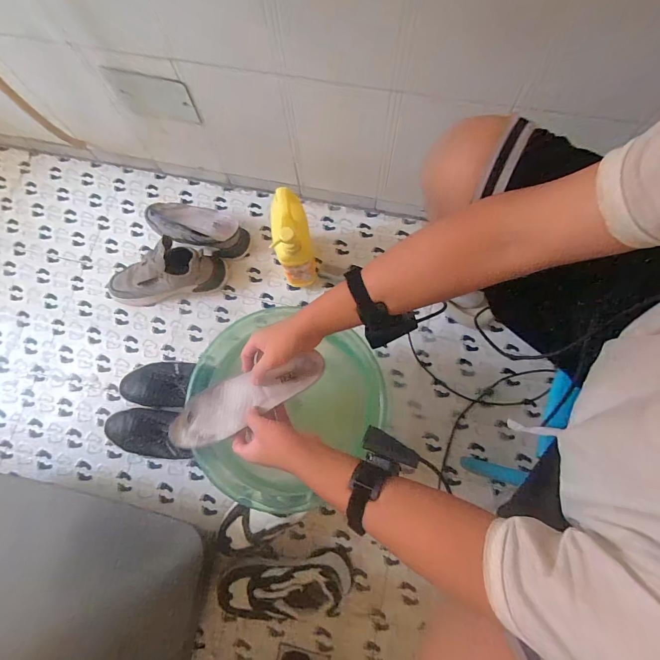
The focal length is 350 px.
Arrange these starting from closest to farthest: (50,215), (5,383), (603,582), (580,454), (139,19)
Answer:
1. (603,582)
2. (580,454)
3. (139,19)
4. (5,383)
5. (50,215)

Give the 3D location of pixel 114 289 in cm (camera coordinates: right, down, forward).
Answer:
(-51.8, -9.6, 83.9)

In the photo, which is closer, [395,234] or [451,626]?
[451,626]

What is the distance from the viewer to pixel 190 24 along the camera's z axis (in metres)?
0.584

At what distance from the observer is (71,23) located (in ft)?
1.979

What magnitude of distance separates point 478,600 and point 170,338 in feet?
2.588

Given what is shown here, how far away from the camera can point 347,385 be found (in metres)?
0.661

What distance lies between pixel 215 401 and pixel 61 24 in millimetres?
715

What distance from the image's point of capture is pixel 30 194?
0.971m

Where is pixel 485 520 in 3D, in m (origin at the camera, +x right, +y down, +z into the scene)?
(0.150, 0.185, 0.338)

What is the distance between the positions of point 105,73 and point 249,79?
0.297 metres

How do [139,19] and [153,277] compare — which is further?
[153,277]

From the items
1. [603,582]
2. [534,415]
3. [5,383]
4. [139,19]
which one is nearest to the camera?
[603,582]

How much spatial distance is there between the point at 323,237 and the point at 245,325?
400mm

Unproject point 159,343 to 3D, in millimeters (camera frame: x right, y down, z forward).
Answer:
(-420, 32, 858)

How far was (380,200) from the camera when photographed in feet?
2.935

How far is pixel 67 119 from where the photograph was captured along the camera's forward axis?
0.842 m

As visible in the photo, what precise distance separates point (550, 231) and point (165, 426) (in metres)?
0.753

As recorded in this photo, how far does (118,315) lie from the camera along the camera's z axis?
2.878ft

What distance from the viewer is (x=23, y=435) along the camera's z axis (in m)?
0.817

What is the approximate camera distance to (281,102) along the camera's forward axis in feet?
2.195

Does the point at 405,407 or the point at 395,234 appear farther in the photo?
the point at 395,234

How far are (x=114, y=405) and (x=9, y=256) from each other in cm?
52.4
